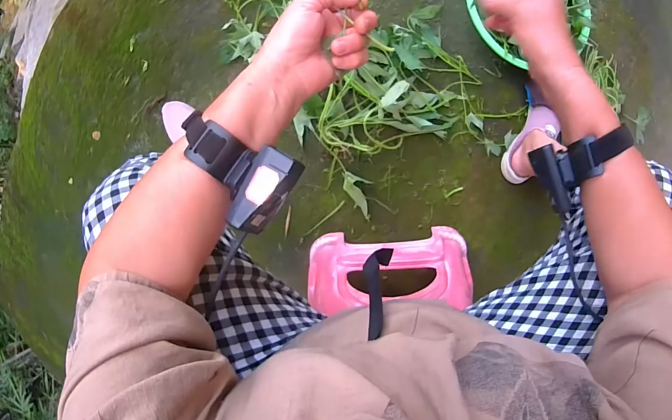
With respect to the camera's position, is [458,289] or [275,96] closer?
[275,96]

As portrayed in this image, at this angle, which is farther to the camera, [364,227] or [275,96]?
[364,227]

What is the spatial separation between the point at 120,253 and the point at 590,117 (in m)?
0.399

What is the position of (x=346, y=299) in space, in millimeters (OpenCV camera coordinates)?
(17, 152, 602)

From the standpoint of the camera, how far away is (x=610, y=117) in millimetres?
243

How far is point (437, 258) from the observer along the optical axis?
0.670 meters

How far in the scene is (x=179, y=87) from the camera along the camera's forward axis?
776 mm

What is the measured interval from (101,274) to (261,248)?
62.5cm

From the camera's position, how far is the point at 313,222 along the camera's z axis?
2.704ft

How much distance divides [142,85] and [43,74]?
449 millimetres

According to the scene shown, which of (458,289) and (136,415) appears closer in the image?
(136,415)

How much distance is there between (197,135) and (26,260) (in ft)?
4.750

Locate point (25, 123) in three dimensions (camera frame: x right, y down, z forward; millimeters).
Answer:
(-1066, -265, 876)

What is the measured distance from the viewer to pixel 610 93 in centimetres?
62.0

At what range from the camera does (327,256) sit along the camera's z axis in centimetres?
75.4

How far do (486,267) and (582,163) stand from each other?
59.5 cm

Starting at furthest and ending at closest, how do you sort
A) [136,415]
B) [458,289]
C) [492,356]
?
1. [458,289]
2. [492,356]
3. [136,415]

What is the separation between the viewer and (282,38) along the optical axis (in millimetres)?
275

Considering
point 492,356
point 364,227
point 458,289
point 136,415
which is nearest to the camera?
point 136,415

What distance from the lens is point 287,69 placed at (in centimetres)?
28.1

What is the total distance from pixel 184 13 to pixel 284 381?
2.668ft

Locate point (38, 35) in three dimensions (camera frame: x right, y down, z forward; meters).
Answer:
(-1.685, -0.934, 1.344)

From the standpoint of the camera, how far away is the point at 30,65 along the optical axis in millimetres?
1401
